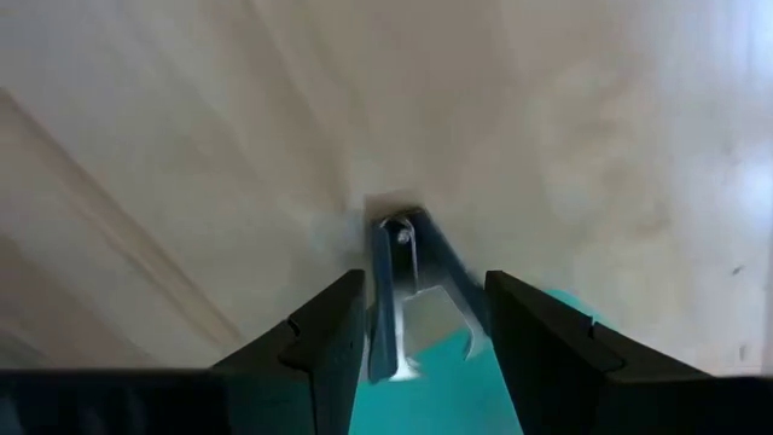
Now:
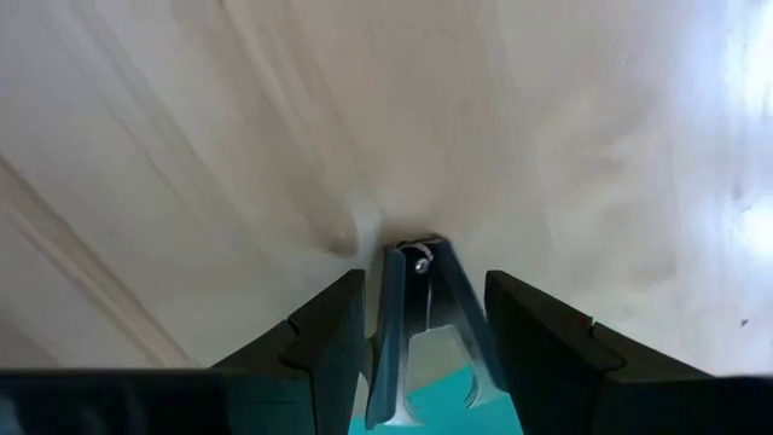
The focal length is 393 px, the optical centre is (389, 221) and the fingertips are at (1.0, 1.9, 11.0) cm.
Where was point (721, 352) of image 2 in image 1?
[714, 300]
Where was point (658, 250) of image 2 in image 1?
[652, 207]
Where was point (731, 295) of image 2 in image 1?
[722, 246]
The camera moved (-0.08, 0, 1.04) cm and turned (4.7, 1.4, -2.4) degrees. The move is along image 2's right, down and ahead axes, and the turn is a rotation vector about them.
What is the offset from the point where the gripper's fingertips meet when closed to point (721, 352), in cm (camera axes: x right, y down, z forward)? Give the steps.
Same point in image 1: (714, 300)
Lens distortion: small
Without the rotation = (714, 300) rotated by (-4.7, -1.4, 2.4) degrees = (701, 346)
Shift in x = 701 - 721 = -20 px
Pixels from centre = 701 - 389 = 312 px
Depth = (focal length × move right - pixels from centre × move ahead) / shift = (393 × (-0.08) - 312 × 1.04) / (-20) = (-31.44 - 324.48) / (-20) = -355.92 / (-20) = 17.8 cm
Right of the camera ≈ 15.3 cm
Down from the camera ≈ 6.0 cm
Offset = (right, down, depth) - fingertips = (15.3, 6.0, 17.8) - (1.0, 1.9, 11.0) = (14.3, 4.1, 6.8) cm
Between the fingers? no
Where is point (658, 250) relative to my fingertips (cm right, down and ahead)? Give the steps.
Same point in image 1: (652, 207)
Lens distortion: small
Without the rotation = (652, 207) rotated by (-4.7, -1.4, 2.4) degrees = (638, 250)
Shift in x = 638 - 658 = -20 px
Pixels from centre = 638 - 389 = 249 px
Depth = (focal length × move right - pixels from centre × move ahead) / shift = (393 × (-0.08) - 249 × 1.04) / (-20) = (-31.44 - 258.96) / (-20) = -290.4 / (-20) = 14.5 cm
Right of the camera ≈ 10.1 cm
Down from the camera ≈ 1.1 cm
Offset = (right, down, depth) - fingertips = (10.1, 1.1, 14.5) - (1.0, 1.9, 11.0) = (9.1, -0.8, 3.5) cm
Between the fingers? no
